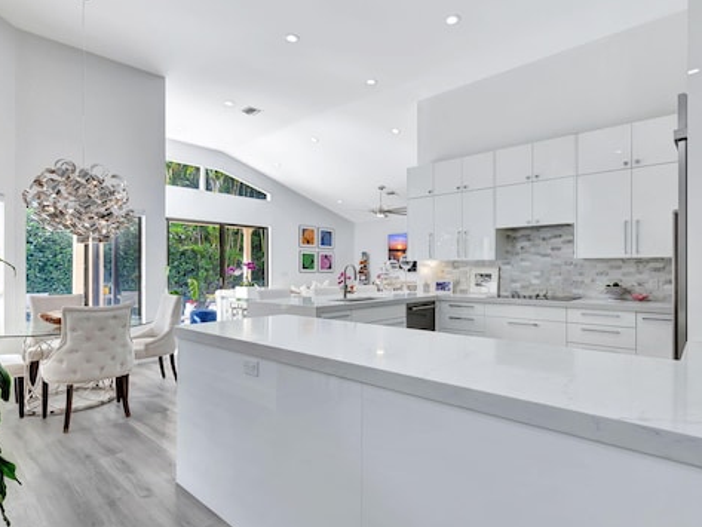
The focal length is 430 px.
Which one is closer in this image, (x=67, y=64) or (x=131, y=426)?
(x=131, y=426)

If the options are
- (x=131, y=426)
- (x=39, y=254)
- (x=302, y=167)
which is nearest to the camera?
(x=131, y=426)

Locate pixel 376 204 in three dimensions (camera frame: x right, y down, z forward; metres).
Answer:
(0.68, -1.50, 11.07)

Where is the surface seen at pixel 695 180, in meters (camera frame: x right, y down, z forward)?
(1.36, -0.33, 1.62)

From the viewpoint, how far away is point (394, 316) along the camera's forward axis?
4.12 metres

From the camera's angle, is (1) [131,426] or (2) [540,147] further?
(2) [540,147]

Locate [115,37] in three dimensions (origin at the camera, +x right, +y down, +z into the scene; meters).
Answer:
(-2.44, -2.35, 4.82)

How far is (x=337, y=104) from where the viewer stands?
648 cm

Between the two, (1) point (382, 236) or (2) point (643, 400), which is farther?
(1) point (382, 236)

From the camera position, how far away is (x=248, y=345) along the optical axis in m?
1.85

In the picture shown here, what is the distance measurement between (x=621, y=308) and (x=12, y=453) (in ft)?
14.6

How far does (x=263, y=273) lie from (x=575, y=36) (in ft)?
28.4

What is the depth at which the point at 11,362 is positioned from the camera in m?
3.66

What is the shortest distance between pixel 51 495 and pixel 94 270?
3.63m

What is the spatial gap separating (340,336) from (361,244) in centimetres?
1108

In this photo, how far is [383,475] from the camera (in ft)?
4.14

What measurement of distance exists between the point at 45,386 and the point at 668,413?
426cm

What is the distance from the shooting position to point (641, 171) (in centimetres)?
350

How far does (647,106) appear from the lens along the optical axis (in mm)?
3838

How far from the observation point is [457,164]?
482cm

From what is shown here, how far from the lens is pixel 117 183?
4.21 m

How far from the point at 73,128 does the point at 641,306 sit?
236 inches

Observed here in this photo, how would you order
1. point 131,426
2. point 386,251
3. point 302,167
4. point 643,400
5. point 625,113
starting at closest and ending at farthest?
point 643,400 < point 131,426 < point 625,113 < point 302,167 < point 386,251
